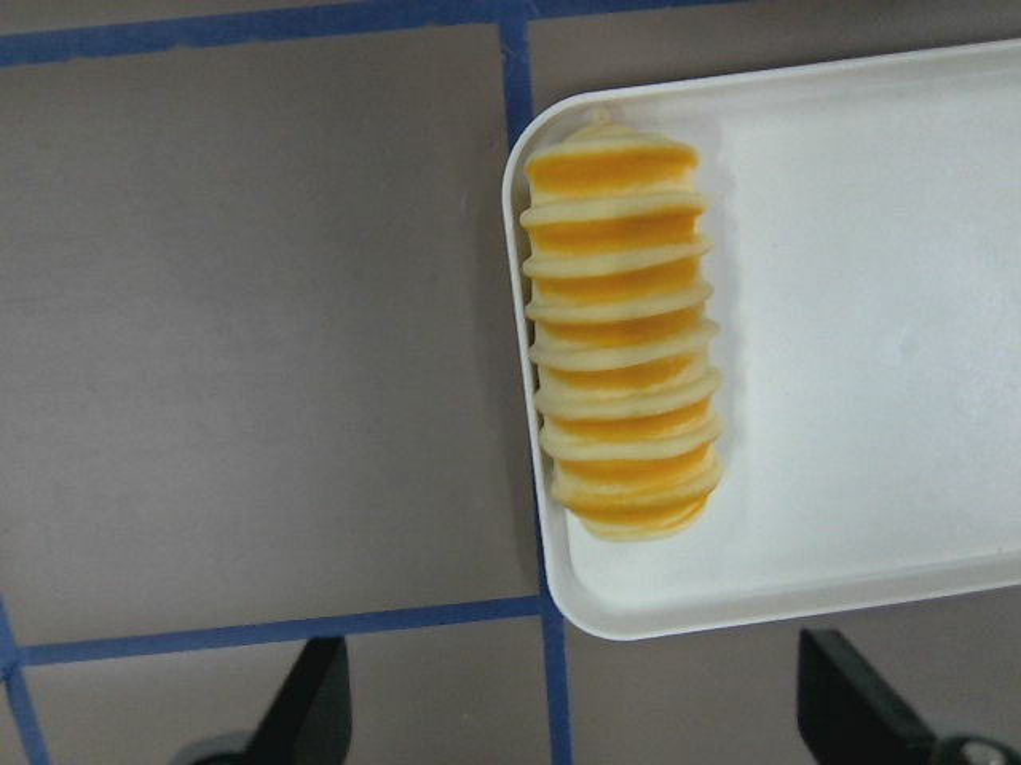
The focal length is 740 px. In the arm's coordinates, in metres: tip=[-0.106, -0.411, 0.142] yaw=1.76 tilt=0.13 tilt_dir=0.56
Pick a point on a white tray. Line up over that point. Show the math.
White tray: at (859, 179)
Going straight down, the gripper lands at: (528, 452)
Error right in the image ~ 0.126 m
Error up in the image ~ 0.101 m
Image right, in the arm's axes = (cos(yaw), sin(yaw)) = (cos(1.76), sin(1.76)) = (-0.188, 0.982)
Image up, in the arm's axes = (-sin(yaw), cos(yaw)) = (-0.982, -0.188)
Move = error right * image right + error up * image up = 0.126 * (-0.188, 0.982) + 0.101 * (-0.982, -0.188) = (-0.123, 0.105) m
New position = tip + move = (-0.106, -0.411) + (-0.123, 0.105) = (-0.229, -0.306) m
Distance to move = sqrt((-0.123)**2 + 0.105**2) = 0.162 m
Lined up to begin with (within 0.02 m)? 0.162 >= 0.02, so no
